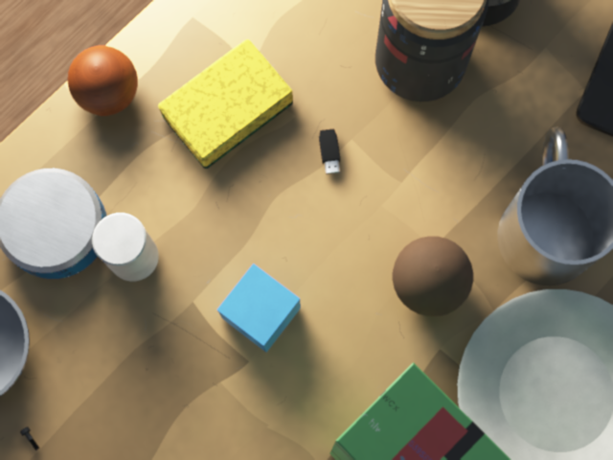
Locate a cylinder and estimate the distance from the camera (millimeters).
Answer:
(125, 246), 791 millimeters

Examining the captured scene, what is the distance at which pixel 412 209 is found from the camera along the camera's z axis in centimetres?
86.4

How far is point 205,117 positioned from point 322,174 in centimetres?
10.7

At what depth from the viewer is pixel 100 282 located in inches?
33.57

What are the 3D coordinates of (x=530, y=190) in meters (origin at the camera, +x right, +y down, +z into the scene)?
(0.178, -0.032, 0.838)

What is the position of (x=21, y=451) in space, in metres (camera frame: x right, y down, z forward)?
(-0.222, 0.173, 0.822)

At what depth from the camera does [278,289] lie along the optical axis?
804mm

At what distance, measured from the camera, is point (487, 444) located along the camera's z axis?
1.792ft

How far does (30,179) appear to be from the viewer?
837 mm

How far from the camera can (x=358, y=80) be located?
2.922 ft

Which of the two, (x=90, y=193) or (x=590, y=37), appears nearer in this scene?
(x=90, y=193)

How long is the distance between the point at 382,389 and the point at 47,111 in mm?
362

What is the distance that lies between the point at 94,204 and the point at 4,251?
0.079 metres

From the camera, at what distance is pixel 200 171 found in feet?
2.866

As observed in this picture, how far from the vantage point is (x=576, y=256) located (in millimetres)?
850

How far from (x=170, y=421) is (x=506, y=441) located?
0.261m

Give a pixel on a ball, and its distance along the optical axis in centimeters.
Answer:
[102, 80], 83.5 centimeters

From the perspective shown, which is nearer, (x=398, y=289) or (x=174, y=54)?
(x=398, y=289)
